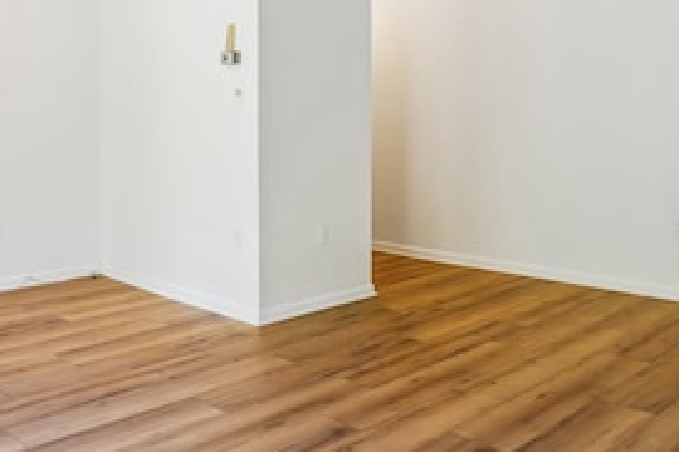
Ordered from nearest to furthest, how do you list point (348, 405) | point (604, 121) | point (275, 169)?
point (348, 405) → point (275, 169) → point (604, 121)

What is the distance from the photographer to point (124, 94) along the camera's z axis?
4.97m

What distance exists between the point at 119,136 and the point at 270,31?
1.74 meters

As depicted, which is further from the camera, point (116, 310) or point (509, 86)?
point (509, 86)

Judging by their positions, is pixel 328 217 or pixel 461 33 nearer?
pixel 328 217

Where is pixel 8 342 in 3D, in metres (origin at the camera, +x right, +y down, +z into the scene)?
(-1.77, 0.60, 3.81)

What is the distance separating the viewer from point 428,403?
10.1 ft

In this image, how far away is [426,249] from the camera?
19.8ft

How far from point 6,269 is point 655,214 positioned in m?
4.43

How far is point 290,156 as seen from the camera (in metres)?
4.18

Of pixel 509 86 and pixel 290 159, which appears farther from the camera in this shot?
pixel 509 86

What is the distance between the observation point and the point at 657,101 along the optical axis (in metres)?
4.61

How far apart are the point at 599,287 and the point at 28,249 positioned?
402cm

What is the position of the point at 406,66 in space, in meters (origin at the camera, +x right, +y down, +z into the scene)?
(0.56, -1.39, 5.92)

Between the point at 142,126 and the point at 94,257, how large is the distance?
118 cm

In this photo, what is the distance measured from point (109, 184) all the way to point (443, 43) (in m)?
2.86

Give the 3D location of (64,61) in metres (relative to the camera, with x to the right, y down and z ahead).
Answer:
(-2.04, -1.23, 5.02)

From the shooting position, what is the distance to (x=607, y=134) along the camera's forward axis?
15.9 feet

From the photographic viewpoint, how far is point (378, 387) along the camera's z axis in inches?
127

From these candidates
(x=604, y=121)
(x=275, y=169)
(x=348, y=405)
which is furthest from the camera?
(x=604, y=121)

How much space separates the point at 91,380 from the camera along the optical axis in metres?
3.28

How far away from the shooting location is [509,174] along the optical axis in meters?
5.39

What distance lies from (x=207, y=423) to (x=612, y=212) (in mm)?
3264
